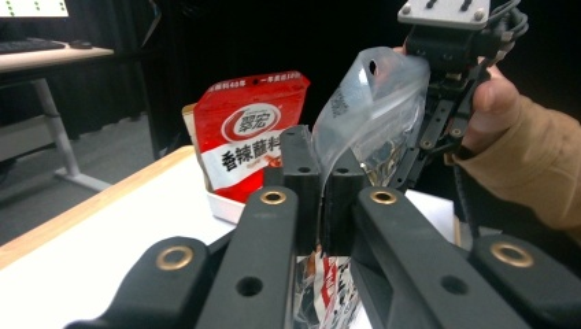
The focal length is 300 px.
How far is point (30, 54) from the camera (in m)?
1.156
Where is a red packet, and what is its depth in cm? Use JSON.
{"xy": [248, 106], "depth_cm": 38.9}
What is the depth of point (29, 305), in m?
0.318
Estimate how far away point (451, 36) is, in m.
0.213
